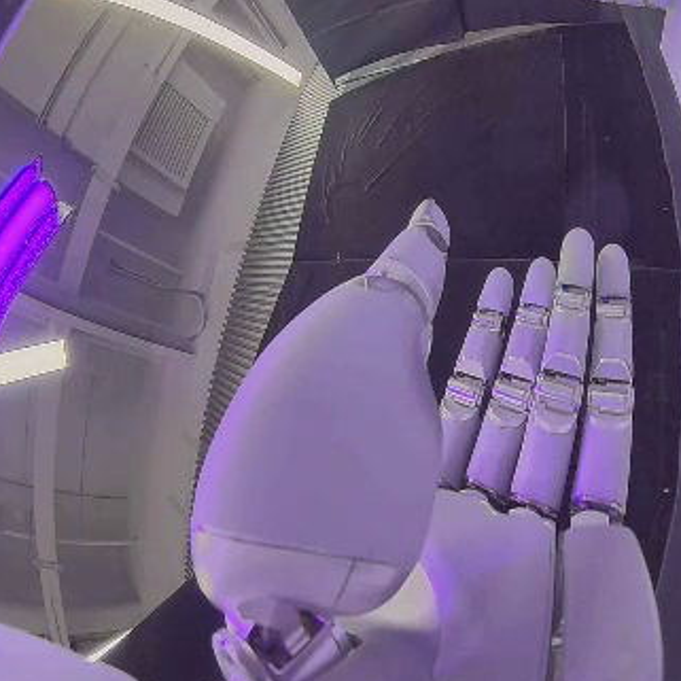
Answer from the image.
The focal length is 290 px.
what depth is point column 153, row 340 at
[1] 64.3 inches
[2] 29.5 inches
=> 1
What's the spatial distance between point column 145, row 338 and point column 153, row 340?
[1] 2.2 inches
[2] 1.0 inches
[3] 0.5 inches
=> 1
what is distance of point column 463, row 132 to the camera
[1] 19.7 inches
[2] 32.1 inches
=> 2
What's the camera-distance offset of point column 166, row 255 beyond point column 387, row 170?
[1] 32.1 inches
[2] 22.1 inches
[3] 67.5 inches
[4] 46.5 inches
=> 1
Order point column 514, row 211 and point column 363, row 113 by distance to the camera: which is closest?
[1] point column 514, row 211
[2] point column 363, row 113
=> 1
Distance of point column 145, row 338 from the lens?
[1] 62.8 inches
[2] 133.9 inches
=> 1
